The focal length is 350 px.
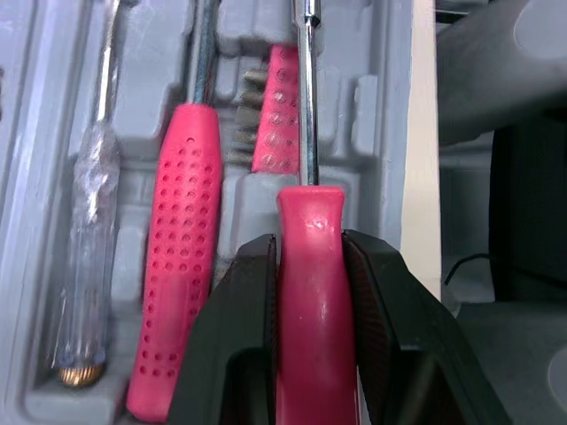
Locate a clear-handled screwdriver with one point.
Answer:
(89, 222)

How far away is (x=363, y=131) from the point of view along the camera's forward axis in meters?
0.121

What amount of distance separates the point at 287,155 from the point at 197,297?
0.054m

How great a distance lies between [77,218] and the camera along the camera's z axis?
116mm

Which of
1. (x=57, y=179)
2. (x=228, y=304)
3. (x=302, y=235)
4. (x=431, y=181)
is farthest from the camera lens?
(x=431, y=181)

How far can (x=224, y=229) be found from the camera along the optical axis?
11.7 centimetres

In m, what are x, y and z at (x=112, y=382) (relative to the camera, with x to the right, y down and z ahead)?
(-0.056, 0.056, 0.112)

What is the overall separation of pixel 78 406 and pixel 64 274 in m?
0.041

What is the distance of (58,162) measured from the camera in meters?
0.114

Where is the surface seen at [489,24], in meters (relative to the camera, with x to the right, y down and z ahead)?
(0.153, -0.139, 0.262)

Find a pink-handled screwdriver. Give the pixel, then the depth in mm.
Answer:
[311, 229], 88 mm

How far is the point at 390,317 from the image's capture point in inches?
2.42

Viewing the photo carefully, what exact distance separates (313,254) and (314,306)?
0.49 inches

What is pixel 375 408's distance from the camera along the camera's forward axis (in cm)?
6.8

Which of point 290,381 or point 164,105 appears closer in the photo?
point 290,381

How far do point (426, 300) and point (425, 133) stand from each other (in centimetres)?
9.0

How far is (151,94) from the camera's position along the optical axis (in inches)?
4.74

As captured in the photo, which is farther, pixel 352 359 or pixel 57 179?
pixel 57 179

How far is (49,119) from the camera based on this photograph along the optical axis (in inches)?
4.53
